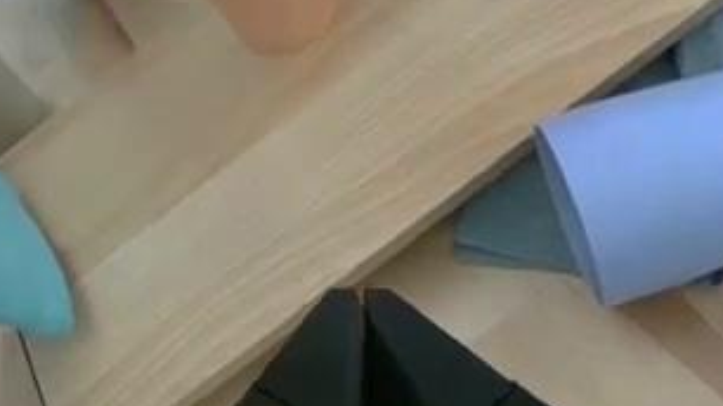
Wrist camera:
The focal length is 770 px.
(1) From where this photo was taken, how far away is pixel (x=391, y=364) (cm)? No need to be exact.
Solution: 9 centimeters
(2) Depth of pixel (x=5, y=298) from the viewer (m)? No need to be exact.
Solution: 0.32 meters
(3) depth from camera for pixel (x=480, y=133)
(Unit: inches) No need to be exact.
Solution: 13 inches
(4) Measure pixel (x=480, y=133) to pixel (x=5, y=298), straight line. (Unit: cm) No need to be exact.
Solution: 21 centimeters
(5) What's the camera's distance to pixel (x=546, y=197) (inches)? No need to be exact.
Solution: 14 inches
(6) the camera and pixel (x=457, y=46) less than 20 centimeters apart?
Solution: no
